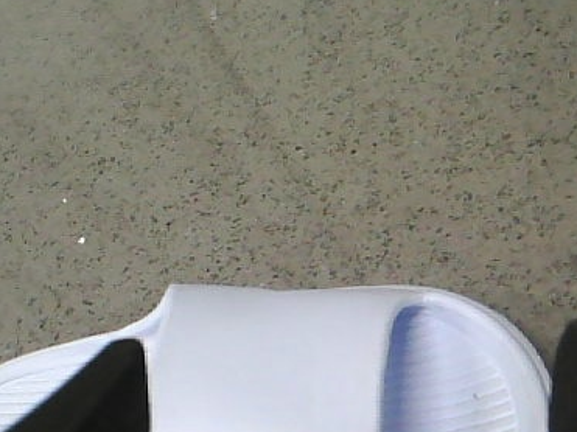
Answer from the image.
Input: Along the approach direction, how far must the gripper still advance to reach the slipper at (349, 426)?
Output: 0.081 metres.
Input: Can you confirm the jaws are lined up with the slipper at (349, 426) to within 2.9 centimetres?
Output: No.
